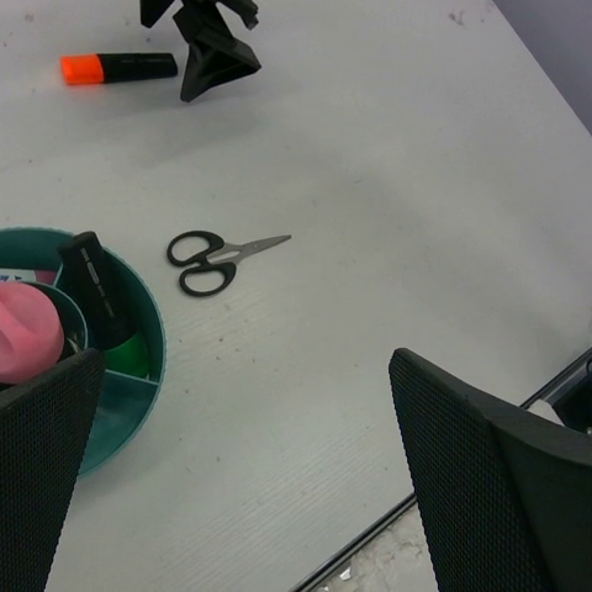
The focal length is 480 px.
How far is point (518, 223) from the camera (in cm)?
55.2
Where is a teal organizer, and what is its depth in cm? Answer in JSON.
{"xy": [128, 397], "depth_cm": 32.1}
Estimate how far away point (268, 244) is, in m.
0.437
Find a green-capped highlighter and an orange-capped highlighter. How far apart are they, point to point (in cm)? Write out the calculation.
Green-capped highlighter: pixel (90, 278), depth ≈ 27.9 cm
Orange-capped highlighter: pixel (95, 68), depth ≈ 42.5 cm
Difference in the image plane ≈ 20.0 cm
Depth difference = 42.5 - 27.9 = 14.6 cm
Straight-line distance = √(difference in the image plane² + depth difference²) = √(20.0² + 14.6²) = 24.8 cm
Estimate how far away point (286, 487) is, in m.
0.371
